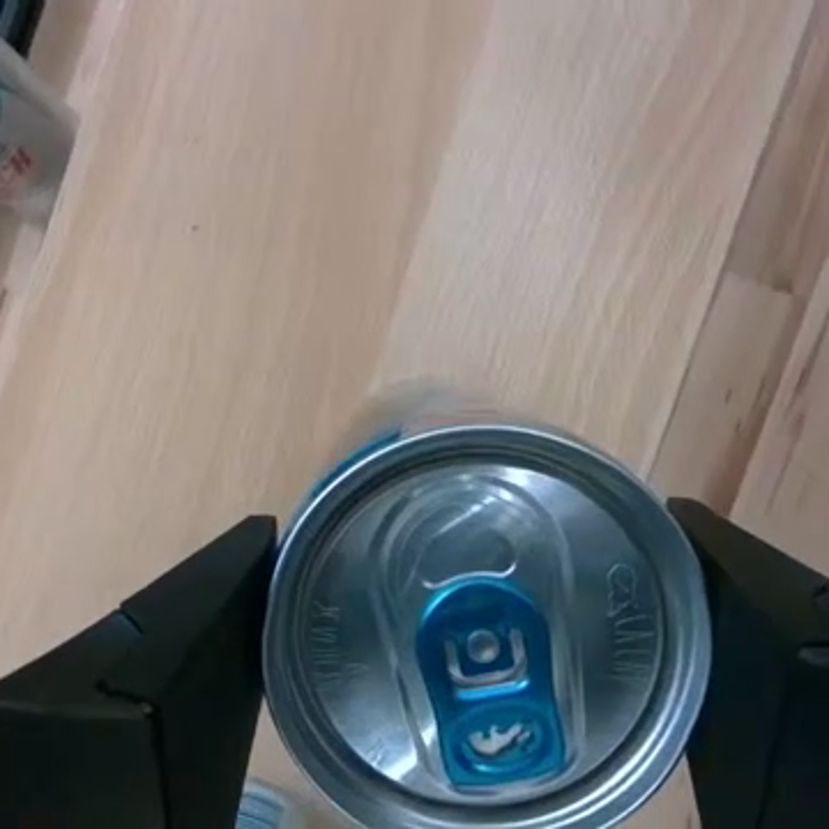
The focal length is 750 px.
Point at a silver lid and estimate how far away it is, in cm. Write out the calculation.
Location: (484, 636)
Opposite edges: (268, 625), (708, 625)
Apparent size = 708 - 268 = 440 px
Physical size ≈ 5.0 cm
Depth = focal length × physical size / apparent size = 750 × 5.0 / 440 = 8.5 cm
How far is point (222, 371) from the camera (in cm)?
22.6
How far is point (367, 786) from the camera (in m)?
0.090
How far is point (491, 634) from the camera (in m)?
0.088
